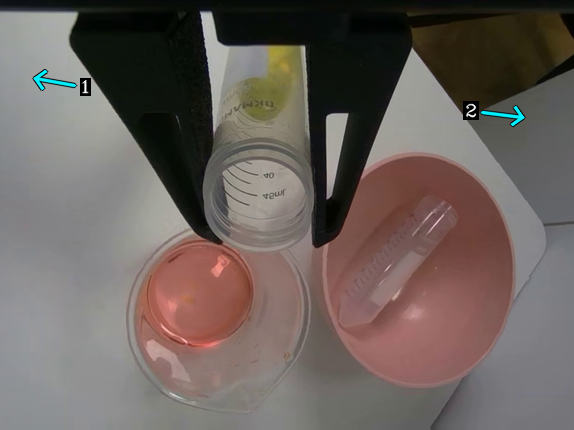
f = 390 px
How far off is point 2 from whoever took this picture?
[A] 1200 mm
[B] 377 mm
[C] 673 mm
C
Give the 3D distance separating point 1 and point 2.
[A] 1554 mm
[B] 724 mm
B
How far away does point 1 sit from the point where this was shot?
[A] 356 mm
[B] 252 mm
B
